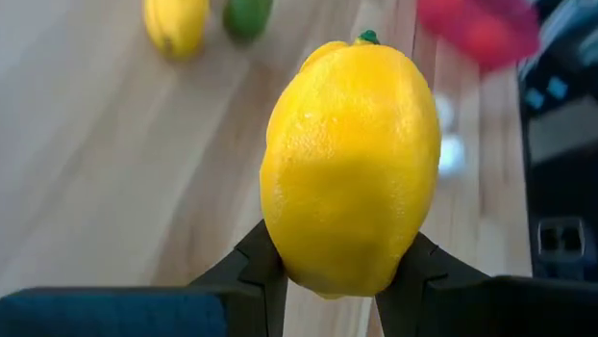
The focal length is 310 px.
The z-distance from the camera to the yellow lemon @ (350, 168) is 6.6 cm.
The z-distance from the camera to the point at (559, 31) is 52.4 cm.
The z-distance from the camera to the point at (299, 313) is 23.0 cm.
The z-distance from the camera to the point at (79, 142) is 20.2 cm.
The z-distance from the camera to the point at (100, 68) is 22.4 cm.
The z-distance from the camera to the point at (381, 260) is 7.1 cm.
